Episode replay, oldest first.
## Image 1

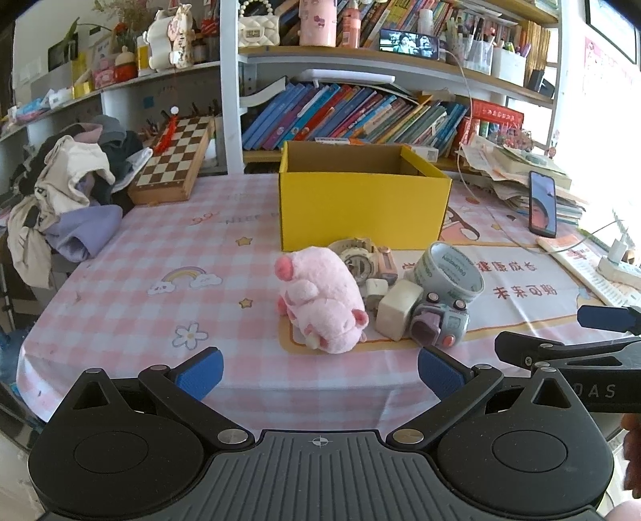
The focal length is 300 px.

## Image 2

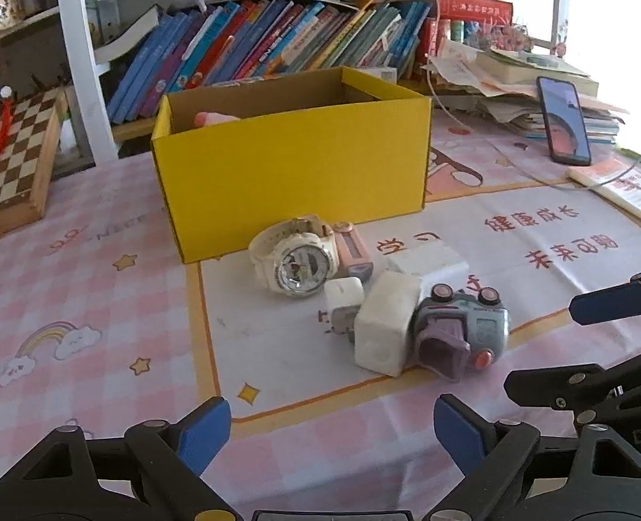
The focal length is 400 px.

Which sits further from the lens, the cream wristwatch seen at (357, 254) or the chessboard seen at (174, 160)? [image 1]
It's the chessboard.
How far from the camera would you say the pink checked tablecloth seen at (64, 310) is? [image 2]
The pink checked tablecloth seen at (64, 310) sits about 30.5 cm away.
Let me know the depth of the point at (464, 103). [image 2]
The point at (464, 103) sits about 70.5 cm away.
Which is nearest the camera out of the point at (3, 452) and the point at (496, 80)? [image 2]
It looks like the point at (3, 452) is nearer.
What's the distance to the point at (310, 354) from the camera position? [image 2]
Roughly 25.5 cm from the viewpoint.
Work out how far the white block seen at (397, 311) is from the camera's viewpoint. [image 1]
The depth is 28.0 cm.
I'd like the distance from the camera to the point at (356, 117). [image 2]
Approximately 31.7 cm.
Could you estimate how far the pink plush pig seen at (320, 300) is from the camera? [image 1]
Approximately 26.2 cm.
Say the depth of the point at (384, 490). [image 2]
The camera is 18.3 cm from the point at (384, 490).
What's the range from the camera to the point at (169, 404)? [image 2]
It's about 22.6 cm away.
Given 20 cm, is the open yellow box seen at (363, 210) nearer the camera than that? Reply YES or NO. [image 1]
NO
